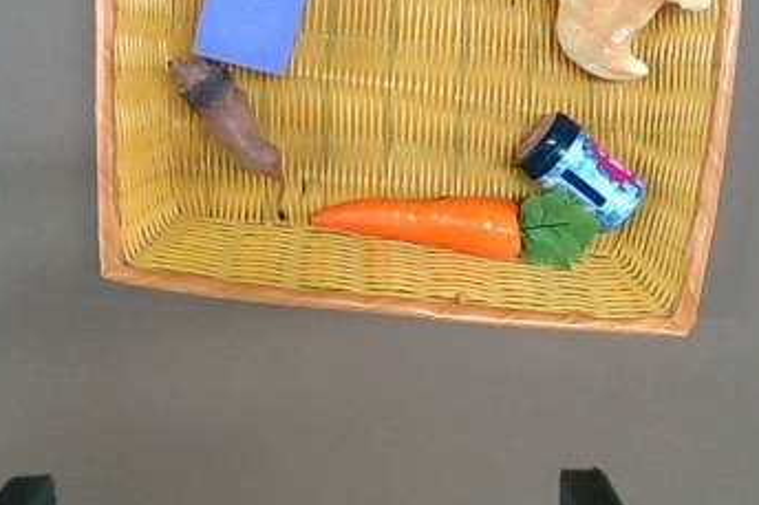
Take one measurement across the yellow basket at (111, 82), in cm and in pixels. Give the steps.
Actual size: about 39.5 cm
Edges: (95, 55), (730, 115)
Size in the image = sqrt((730 - 95)^2 + (115 - 55)^2) = 638 px
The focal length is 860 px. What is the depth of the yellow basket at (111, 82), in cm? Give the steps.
Depth = focal length * actual size / size in the image = 860 * 39.5 / 638 = 53.2 cm
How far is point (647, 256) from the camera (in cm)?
58.4
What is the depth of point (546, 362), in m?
0.628
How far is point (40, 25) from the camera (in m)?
0.591
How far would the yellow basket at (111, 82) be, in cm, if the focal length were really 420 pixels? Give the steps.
Depth = focal length * actual size / size in the image = 420 * 39.5 / 638 = 26.0 cm
